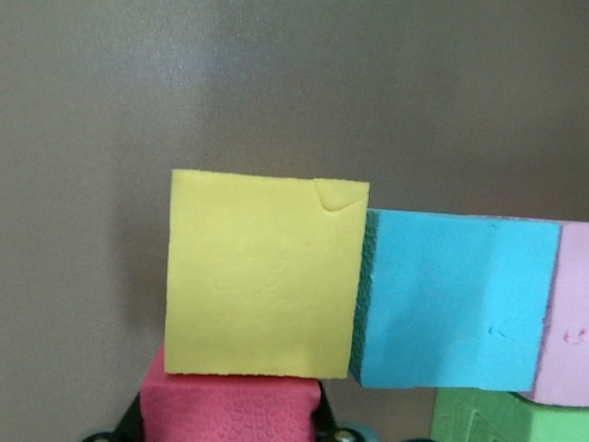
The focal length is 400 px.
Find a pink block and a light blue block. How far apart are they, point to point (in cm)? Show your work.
Pink block: pixel (570, 312), depth ≈ 13.1 cm
Light blue block: pixel (454, 302), depth ≈ 12.7 cm
Offset in the image plane ≈ 4.0 cm
Depth offset = 13.1 - 12.7 = 0.4 cm
Distance = √(offset in the image plane² + depth offset²) = √(4.0² + 0.4²) = 4.0 cm
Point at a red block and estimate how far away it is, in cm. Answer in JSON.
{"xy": [232, 437], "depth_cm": 13.2}
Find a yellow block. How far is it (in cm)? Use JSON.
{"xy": [262, 277], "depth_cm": 12.1}
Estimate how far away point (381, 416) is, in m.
0.20
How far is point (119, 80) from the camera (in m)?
0.17
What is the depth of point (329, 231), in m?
0.12
